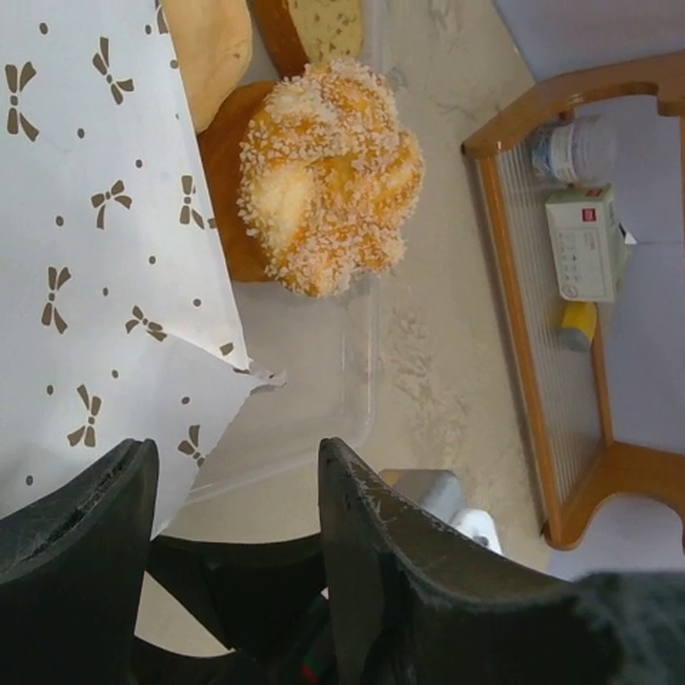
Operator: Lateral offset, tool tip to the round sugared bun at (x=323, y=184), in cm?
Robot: 3.6 centimetres to the right
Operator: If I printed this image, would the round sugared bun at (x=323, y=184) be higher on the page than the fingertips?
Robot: yes
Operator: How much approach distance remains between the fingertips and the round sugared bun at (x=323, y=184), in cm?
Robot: 19.3 centimetres
